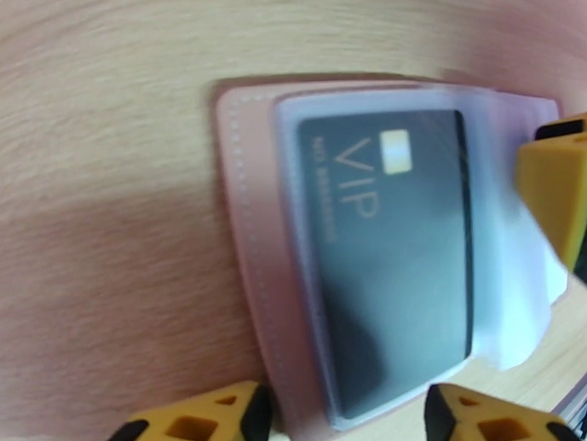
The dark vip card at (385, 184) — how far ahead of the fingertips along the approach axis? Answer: 32 mm.
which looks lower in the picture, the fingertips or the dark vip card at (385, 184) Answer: The fingertips.
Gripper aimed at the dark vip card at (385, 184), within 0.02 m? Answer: No.
